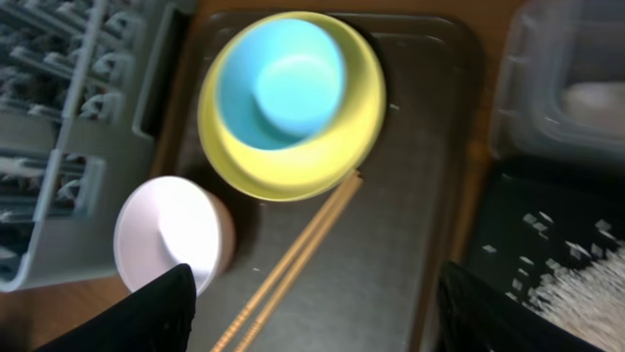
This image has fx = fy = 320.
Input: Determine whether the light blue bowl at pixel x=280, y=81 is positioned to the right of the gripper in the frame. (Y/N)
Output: N
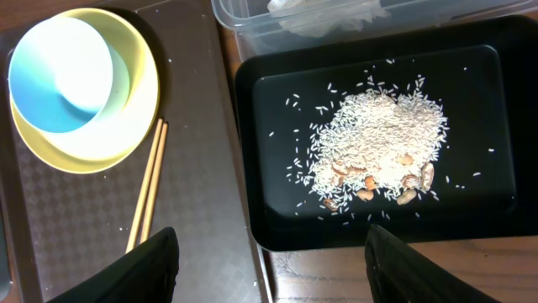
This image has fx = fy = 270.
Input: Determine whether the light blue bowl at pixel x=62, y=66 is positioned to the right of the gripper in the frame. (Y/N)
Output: N
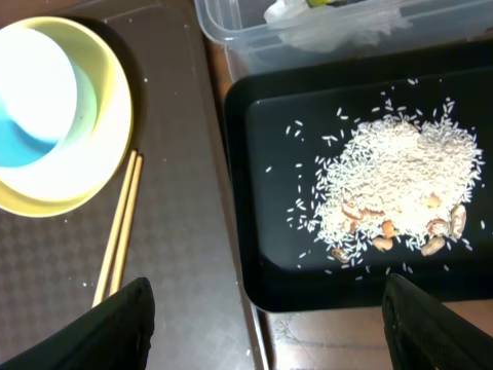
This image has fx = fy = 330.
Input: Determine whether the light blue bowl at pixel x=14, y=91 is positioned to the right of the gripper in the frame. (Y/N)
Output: N
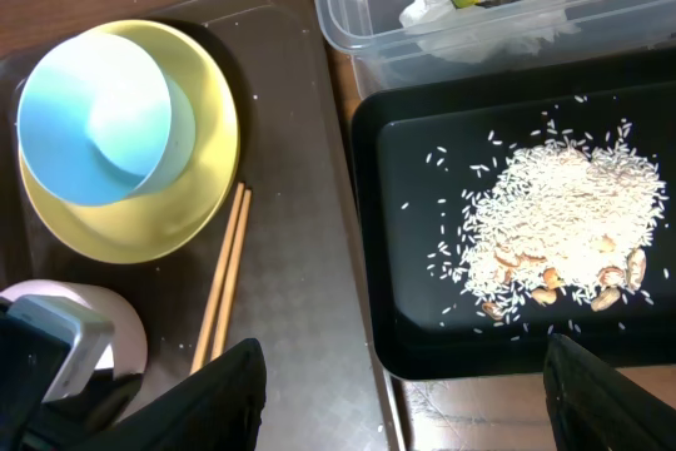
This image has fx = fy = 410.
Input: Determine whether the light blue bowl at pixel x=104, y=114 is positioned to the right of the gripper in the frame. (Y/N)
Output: N
